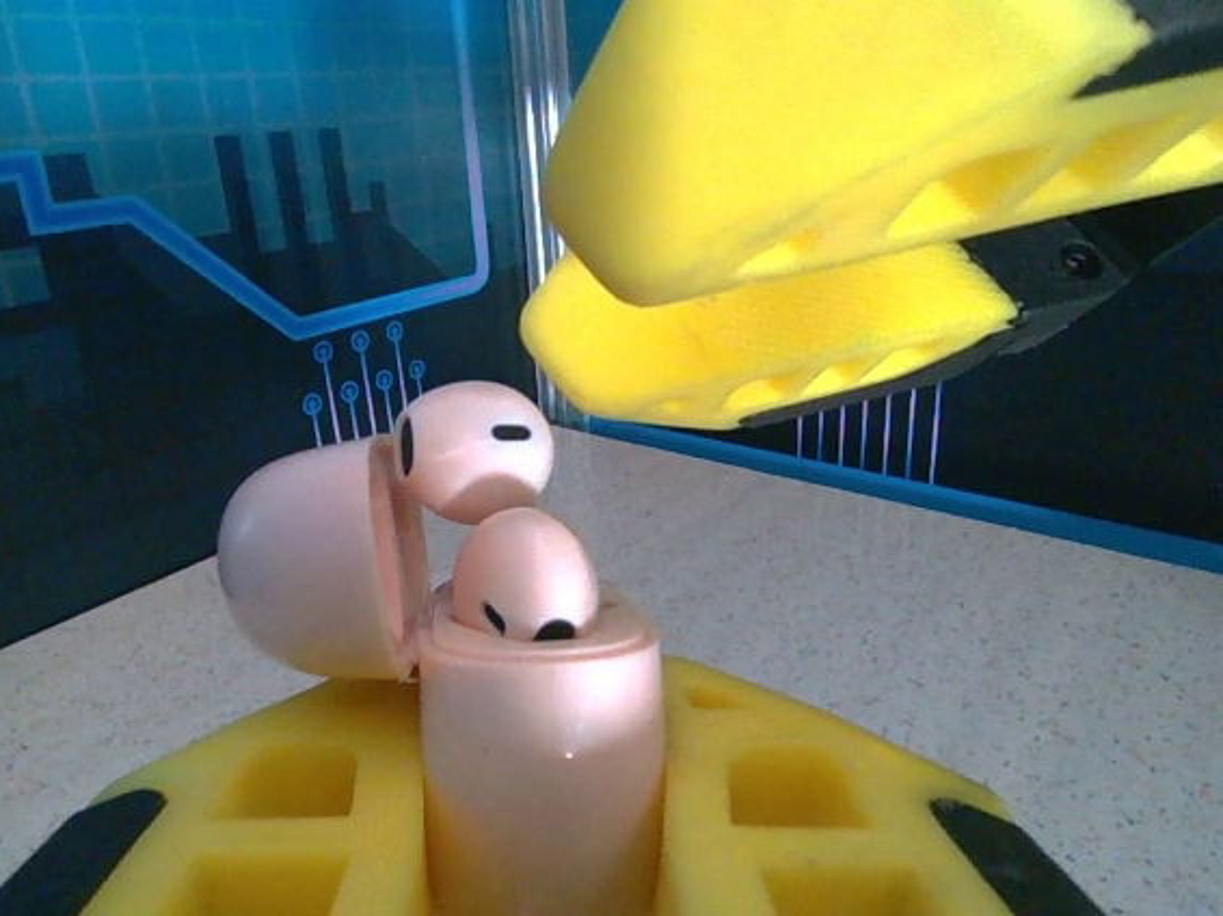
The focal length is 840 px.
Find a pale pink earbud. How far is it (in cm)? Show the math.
Pixel: (523, 586)
Edge pixels: (454, 574), (595, 574)
Apparent span = 595 - 454 = 141 px
Real span ~ 1.2 cm
Depth = focal length * real span / apparent span = 840 * 1.2 / 141 = 7.1 cm
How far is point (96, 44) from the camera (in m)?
0.523
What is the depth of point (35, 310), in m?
0.517
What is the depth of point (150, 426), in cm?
57.9
